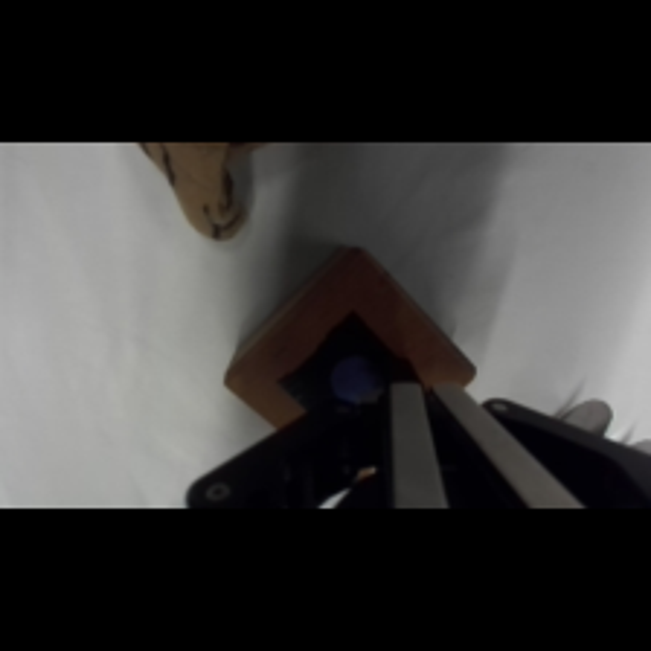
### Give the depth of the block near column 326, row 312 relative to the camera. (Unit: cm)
15.7

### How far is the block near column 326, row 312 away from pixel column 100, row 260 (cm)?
12.1

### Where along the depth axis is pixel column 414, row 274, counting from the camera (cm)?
19.7

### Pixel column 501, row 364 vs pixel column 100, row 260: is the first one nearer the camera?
Nope.

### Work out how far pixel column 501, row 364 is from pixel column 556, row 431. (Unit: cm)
12.6

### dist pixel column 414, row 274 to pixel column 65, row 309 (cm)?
18.7

